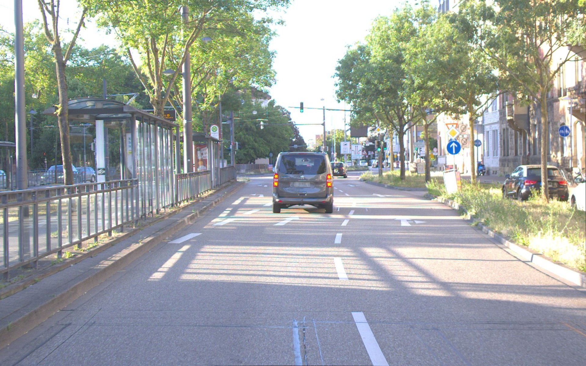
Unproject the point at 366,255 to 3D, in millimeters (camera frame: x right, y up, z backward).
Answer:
(1236, -1238, -17093)

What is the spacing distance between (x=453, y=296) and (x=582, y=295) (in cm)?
152

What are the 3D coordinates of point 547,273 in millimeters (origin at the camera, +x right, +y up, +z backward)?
(3560, -1302, -14510)

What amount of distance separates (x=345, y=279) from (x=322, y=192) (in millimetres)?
17340

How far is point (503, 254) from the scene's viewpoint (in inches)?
681

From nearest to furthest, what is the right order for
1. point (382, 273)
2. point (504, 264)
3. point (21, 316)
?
point (21, 316) → point (382, 273) → point (504, 264)

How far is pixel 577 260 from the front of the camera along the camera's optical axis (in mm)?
14796

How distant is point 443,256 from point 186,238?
18.1ft

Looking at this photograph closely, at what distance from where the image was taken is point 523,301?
1173cm

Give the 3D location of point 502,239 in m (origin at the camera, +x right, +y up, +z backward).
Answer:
(4.07, -1.15, -20.09)

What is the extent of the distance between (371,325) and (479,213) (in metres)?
18.4

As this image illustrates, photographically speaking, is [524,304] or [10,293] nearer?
[10,293]

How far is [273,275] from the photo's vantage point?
1402 centimetres

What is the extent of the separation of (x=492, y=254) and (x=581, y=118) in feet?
146

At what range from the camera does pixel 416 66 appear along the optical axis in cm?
4447

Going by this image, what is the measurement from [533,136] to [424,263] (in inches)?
2277

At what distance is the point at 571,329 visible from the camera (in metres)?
9.74

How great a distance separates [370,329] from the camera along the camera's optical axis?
953 cm

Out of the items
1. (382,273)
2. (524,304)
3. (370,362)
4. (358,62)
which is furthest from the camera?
(358,62)

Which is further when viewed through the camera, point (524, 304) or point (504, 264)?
point (504, 264)

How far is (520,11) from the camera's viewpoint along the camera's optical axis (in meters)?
32.8

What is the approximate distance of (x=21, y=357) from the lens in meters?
8.02

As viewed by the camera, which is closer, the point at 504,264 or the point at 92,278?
the point at 92,278
